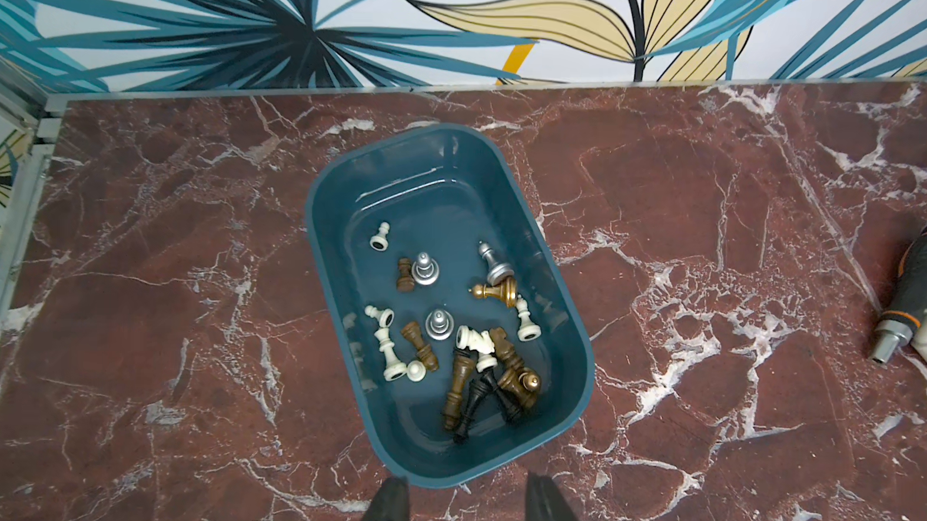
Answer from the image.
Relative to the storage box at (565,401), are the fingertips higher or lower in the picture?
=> lower
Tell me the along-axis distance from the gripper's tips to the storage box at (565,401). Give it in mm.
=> 156
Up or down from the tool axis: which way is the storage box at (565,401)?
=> down
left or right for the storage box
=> right
